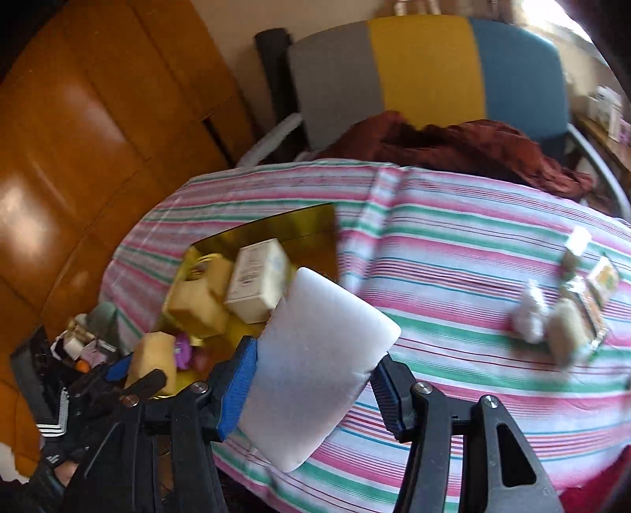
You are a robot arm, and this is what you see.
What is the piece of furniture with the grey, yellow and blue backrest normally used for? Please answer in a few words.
Sitting on.
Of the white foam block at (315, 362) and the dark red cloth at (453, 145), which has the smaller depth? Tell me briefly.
The white foam block, by the look of it.
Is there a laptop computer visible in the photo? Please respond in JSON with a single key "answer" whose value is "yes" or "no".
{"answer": "no"}
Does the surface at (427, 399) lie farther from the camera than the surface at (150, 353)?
no
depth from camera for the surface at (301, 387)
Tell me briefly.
Depth: 10.5 cm.
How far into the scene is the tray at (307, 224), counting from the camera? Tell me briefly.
The tray at (307, 224) sits about 35.3 cm away.
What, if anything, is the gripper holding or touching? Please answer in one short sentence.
The gripper is holding a white, rounded rectangular block between its jaws.
